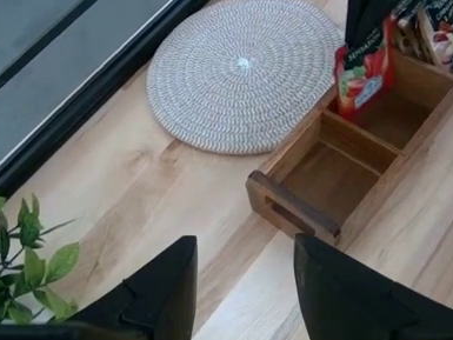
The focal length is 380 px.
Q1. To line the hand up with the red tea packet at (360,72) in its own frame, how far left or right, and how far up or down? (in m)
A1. right: 0.096m, up: 0.040m

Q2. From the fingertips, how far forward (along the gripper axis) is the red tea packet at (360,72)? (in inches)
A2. approx. 7.5in

